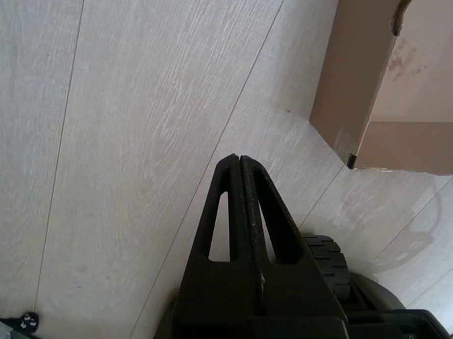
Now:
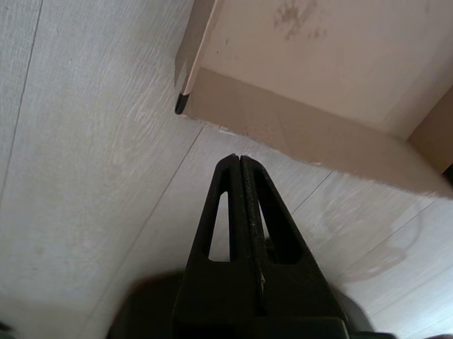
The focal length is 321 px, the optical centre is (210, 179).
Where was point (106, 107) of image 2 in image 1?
[134, 128]
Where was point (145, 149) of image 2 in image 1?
[171, 161]
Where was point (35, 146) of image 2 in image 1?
[75, 170]
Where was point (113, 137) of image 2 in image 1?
[142, 154]
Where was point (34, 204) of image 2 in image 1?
[77, 224]
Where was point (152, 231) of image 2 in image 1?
[185, 239]
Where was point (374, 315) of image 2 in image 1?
[411, 304]
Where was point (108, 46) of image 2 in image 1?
[133, 75]
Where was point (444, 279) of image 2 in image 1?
out of view
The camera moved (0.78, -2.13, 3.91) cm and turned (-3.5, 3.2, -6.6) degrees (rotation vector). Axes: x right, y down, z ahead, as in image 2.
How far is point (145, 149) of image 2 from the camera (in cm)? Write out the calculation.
Match in image 1: (171, 161)
Lens distortion: small
With the camera's turn undone = (171, 161) rotated by (3.5, -3.2, 6.6) degrees = (156, 136)
Parallax in y = 136 - 149 = -13 px
Pixels from centre = 136 - 179 = -43 px
Depth = (focal length · move down - pixels from centre · move ahead) / parallax = (321 · (-2.13) - (-43) · 3.91) / (-13) = (-683.73 - (-168.13)) / (-13) = -515.6 / (-13) = 39.7 cm
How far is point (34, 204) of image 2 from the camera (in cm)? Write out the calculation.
Match in image 1: (77, 224)
Lens distortion: small
With the camera's turn undone = (77, 224) rotated by (3.5, -3.2, 6.6) degrees = (53, 188)
Parallax in x = 53 - 34 = 19 px
Pixels from centre = 53 - 210 = -157 px
Depth = (focal length · move right - pixels from centre · move ahead) / parallax = (321 · 0.78 - (-157) · 3.91) / 19 = (250.38 - (-613.87)) / 19 = 864.25 / 19 = 45.5 cm
